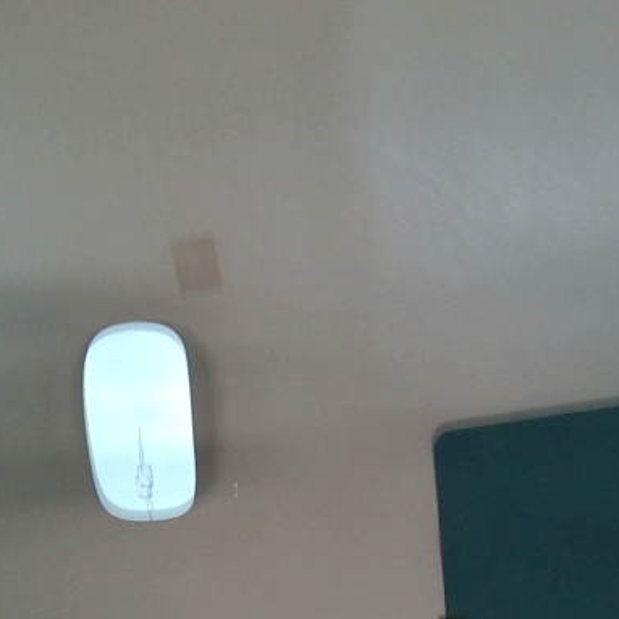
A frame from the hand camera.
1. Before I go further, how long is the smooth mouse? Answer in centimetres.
11.9
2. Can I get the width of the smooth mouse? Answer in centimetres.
6.2
